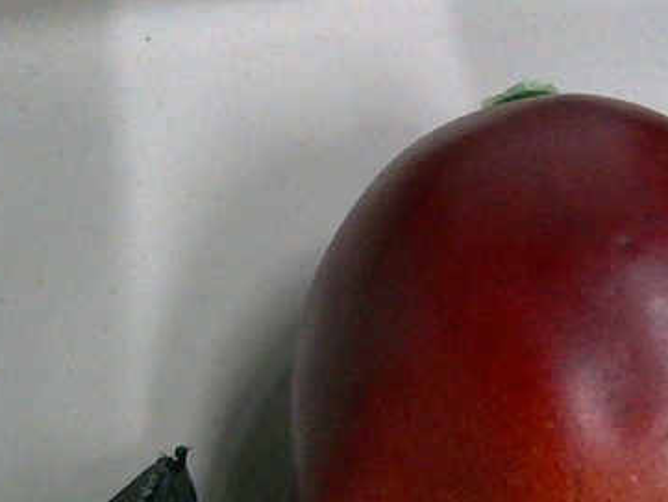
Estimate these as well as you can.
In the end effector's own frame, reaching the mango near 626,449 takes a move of 0.8 cm to the right, 2.8 cm up and 2.8 cm back.
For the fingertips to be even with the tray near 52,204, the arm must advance 3.2 cm.
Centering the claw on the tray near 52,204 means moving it 6.6 cm to the left and 2.4 cm up.
